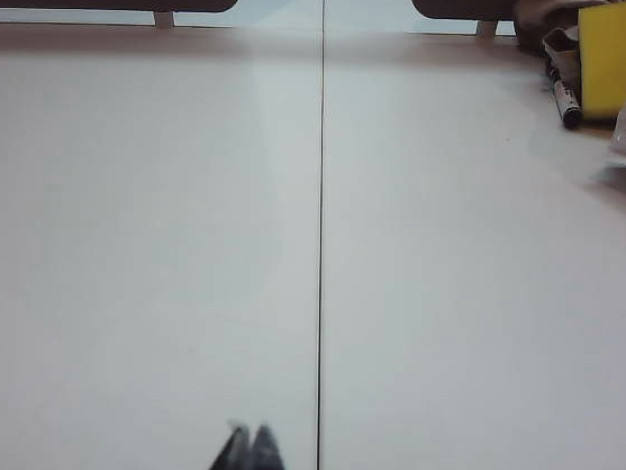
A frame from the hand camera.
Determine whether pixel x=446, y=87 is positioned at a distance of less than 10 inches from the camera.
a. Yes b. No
b

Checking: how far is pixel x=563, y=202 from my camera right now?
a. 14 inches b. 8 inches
a

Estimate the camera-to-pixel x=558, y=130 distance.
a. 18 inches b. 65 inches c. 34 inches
a

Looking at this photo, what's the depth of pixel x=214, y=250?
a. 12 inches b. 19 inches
a

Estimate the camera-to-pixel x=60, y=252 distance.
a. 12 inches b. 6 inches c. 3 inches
a

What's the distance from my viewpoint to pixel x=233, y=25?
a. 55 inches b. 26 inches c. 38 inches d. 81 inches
b

